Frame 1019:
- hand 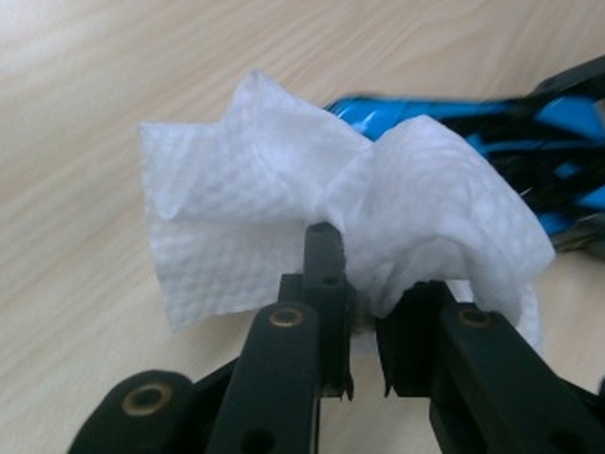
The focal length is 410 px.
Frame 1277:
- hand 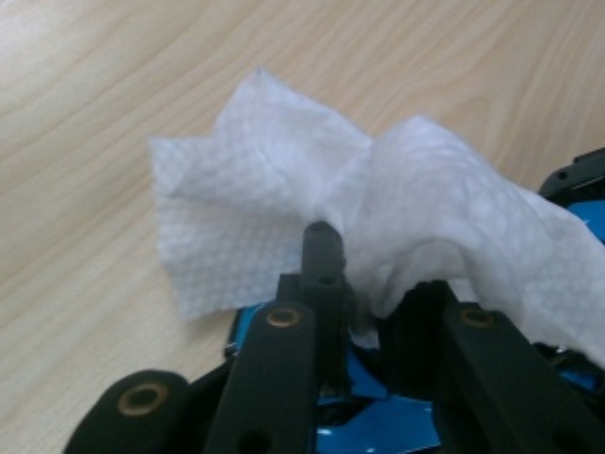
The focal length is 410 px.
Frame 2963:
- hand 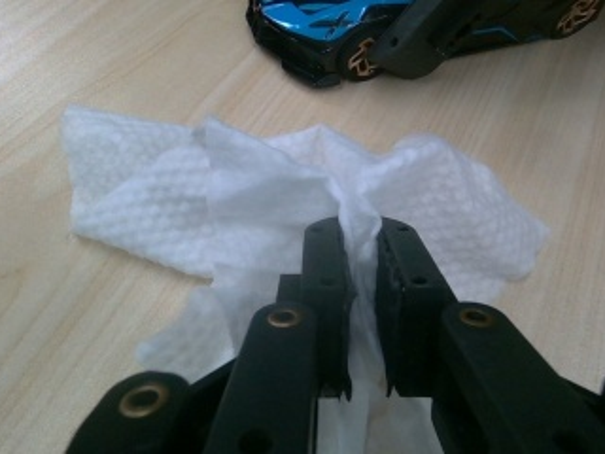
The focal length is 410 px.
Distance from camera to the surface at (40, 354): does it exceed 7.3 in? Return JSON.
{"answer": false}
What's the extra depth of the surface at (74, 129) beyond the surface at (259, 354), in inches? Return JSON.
{"answer_in": 2}
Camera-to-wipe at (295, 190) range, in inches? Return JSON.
{"answer_in": 4}
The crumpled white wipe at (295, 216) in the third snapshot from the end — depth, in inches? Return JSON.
{"answer_in": 4}
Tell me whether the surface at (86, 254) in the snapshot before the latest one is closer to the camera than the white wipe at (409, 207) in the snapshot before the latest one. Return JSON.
{"answer": false}
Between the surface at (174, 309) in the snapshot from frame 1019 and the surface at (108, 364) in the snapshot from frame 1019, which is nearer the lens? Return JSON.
{"answer": "surface at (174, 309) in the snapshot from frame 1019"}
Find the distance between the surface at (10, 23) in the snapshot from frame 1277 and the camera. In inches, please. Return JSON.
{"answer_in": 6}
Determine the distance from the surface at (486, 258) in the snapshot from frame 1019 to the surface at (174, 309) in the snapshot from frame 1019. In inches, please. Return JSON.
{"answer_in": 3}
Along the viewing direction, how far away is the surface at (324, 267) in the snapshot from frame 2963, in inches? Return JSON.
{"answer_in": 3}
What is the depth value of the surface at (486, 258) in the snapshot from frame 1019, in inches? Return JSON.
{"answer_in": 3}
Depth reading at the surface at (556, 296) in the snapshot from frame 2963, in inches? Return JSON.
{"answer_in": 5}
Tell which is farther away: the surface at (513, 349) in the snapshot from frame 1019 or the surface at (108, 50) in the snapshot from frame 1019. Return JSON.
{"answer": "surface at (108, 50) in the snapshot from frame 1019"}
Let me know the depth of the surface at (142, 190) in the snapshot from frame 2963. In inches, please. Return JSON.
{"answer_in": 4}
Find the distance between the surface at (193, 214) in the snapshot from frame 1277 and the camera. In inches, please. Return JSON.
{"answer_in": 5}
